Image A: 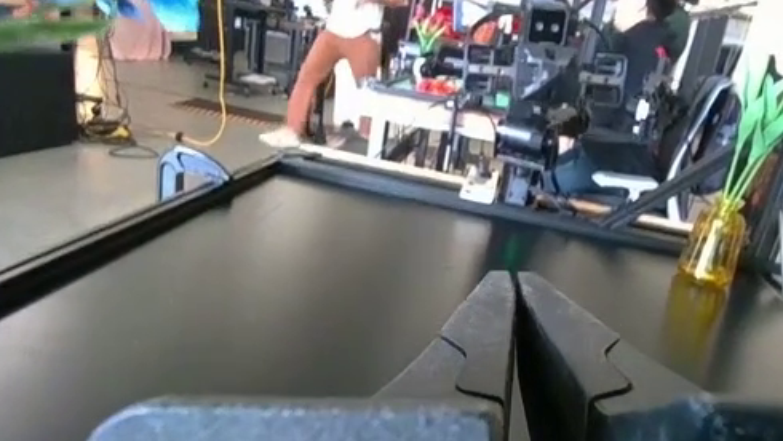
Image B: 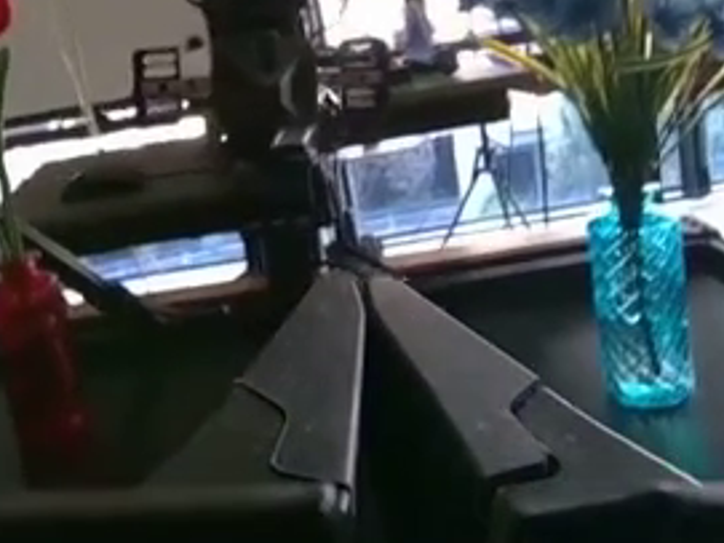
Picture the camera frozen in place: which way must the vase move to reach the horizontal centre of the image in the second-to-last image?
left
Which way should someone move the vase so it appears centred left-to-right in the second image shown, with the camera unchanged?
left
